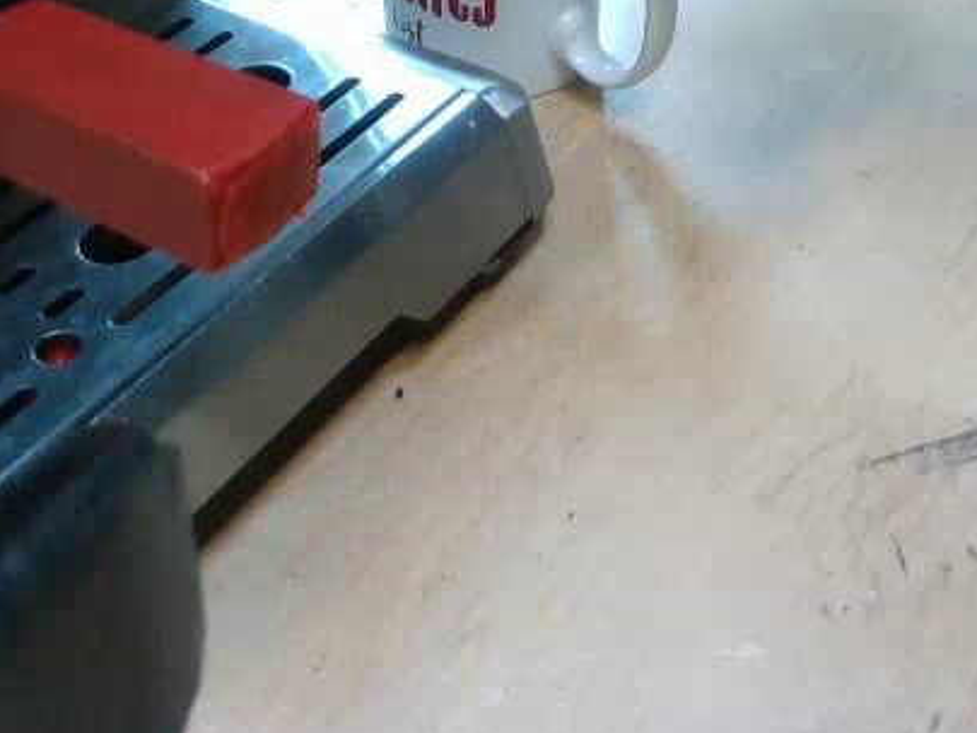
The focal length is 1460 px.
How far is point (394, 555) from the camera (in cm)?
36.5
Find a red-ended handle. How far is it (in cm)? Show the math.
Position in the image: (172, 148)
Endpoints: (84, 216), (157, 42)
Span in the image = sqrt((157 - 84)^2 + (216 - 42)^2) = 189 px
Real span ≈ 2.4 cm
Distance from the camera = focal length * real span / span in the image = 1460 * 2.4 / 189 = 18.5 cm
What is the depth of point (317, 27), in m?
0.457
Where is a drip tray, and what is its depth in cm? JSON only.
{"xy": [6, 321], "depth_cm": 34.5}
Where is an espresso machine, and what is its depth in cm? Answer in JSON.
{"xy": [145, 196], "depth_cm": 17.3}
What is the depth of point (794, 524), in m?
0.377
